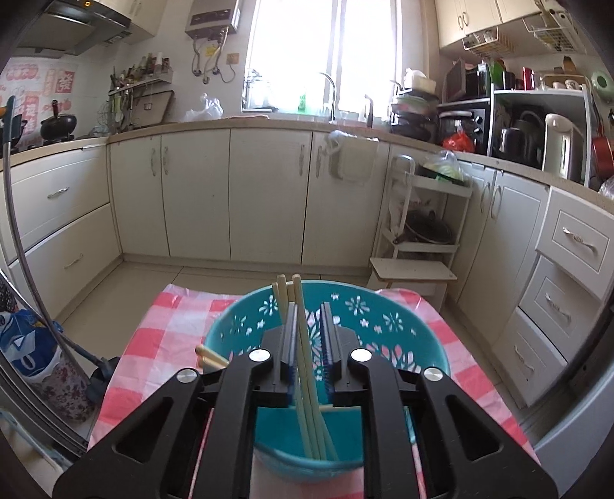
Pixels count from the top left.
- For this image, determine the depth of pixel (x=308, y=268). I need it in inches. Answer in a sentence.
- Pixel (x=308, y=268) appears at a camera distance of 49.7 inches.
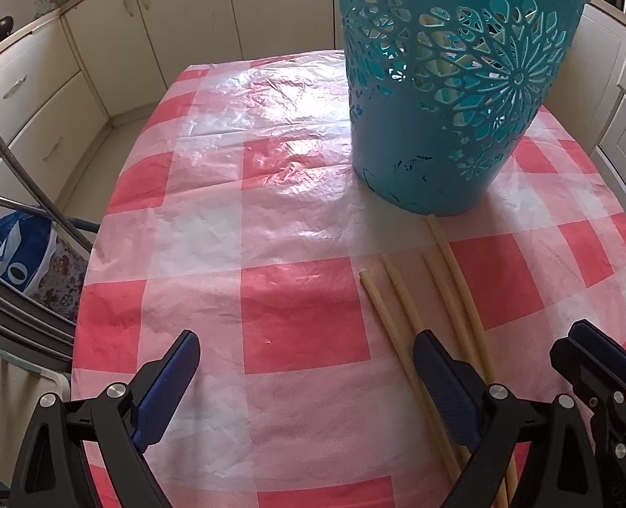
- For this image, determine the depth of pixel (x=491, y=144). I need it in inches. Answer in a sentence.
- Pixel (x=491, y=144) appears at a camera distance of 4.1 inches.
